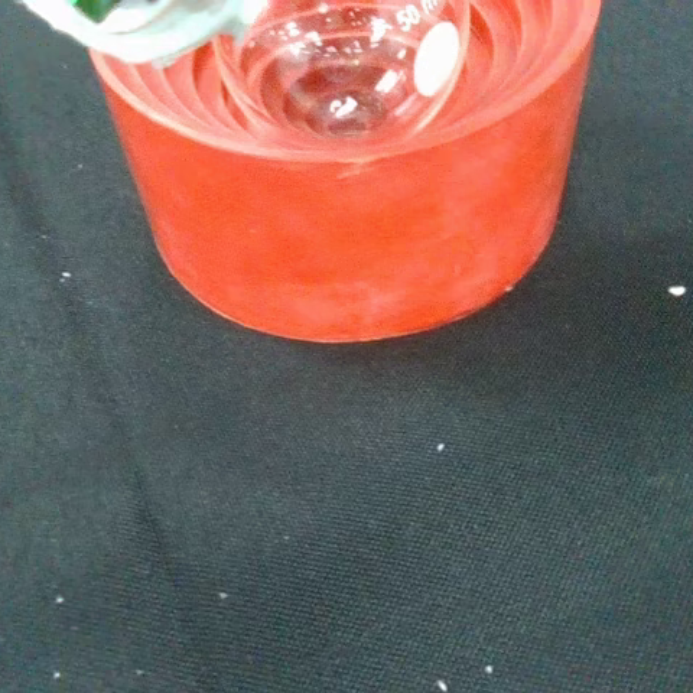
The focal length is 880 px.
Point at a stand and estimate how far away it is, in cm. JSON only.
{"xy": [351, 202], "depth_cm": 14.4}
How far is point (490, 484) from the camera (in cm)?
15.4
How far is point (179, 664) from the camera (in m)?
0.139
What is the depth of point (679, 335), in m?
0.170
